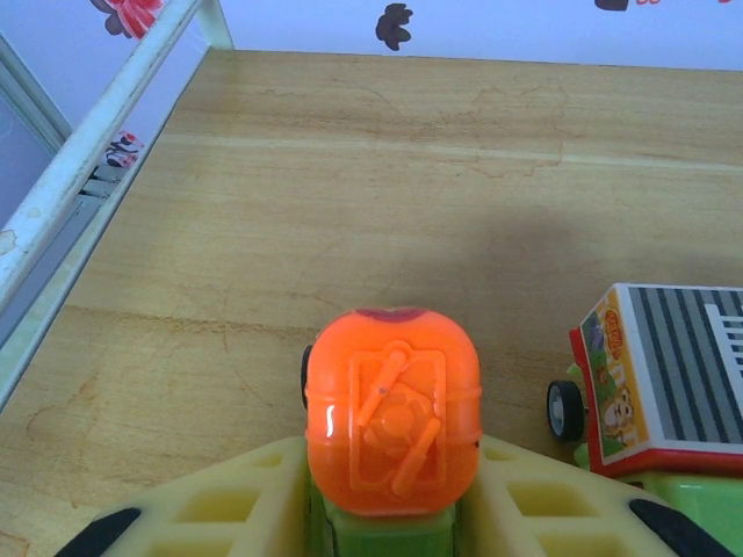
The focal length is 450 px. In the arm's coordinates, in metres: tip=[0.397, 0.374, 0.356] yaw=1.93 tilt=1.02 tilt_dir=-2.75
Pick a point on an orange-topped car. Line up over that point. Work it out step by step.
Orange-topped car: pixel (392, 426)
Where the gripper would land: (383, 456)
Error right in the image ≈ 0.003 m
Error up in the image ≈ -0.003 m
Image right, in the arm's axes = (cos(yaw), sin(yaw)) = (cos(1.93), sin(1.93)) = (-0.352, 0.936)
Image up, in the arm's axes = (-sin(yaw), cos(yaw)) = (-0.936, -0.352)
Move = error right * image right + error up * image up = 0.003 * (-0.352, 0.936) + (-0.003) * (-0.936, -0.352) = (0.002, 0.004) m
New position = tip + move = (0.397, 0.374) + (0.002, 0.004) = (0.399, 0.378) m
Length of the move = sqrt(0.002^2 + 0.004^2) = 0.004 m
Lined up to begin with (within 0.02 m)? 0.004 < 0.02, so yes
